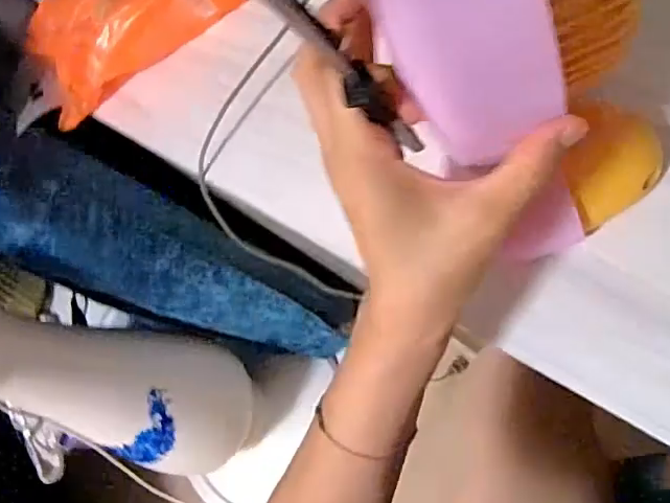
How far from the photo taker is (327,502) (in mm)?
314

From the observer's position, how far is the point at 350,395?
293mm

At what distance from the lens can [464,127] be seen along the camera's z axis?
0.728 ft

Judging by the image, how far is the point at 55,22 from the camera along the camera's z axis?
1.991ft

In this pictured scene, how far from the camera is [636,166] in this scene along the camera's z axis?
1.072ft

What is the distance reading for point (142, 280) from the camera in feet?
2.896

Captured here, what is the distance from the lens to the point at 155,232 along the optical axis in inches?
33.25

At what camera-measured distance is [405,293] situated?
0.857 ft
